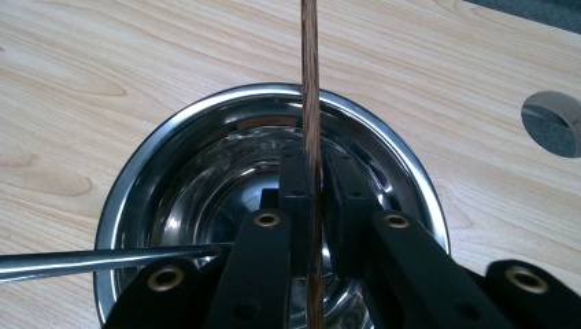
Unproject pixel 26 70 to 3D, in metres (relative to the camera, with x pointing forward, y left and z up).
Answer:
(0.203, 0.181, 0.064)

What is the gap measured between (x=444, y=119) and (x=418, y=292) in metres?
0.17

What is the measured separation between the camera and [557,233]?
171mm

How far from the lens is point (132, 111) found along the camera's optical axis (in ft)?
0.64

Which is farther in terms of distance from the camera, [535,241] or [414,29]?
[414,29]

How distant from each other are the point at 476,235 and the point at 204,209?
15.2 centimetres

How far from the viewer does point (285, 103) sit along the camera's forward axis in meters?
0.14

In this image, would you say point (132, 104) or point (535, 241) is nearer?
point (535, 241)

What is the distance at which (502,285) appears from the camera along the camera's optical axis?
2.19 inches

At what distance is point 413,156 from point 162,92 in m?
0.16

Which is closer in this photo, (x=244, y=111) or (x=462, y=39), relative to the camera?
(x=244, y=111)

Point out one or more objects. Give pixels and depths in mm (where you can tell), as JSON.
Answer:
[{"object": "thin metal rod", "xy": [84, 262], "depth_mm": 105}, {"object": "thin wooden stick", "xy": [311, 82]}]

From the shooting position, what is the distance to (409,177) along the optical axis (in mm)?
127

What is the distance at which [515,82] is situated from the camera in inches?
8.19

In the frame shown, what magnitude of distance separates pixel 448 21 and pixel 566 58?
0.09m

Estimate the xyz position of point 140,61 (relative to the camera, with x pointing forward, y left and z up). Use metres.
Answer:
(0.208, 0.105, 0.073)

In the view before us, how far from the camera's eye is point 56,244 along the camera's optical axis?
163 millimetres

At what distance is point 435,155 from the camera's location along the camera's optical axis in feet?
0.61
